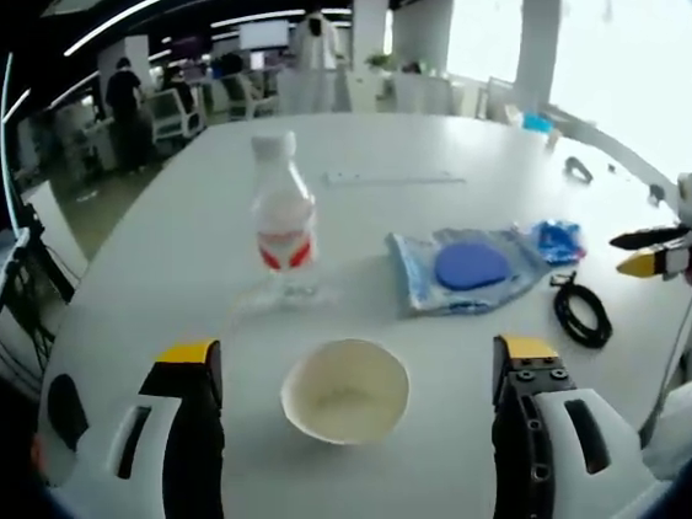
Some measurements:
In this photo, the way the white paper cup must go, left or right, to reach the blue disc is right.
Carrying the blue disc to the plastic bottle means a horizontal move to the left in the frame.
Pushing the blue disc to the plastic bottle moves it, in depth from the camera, closer
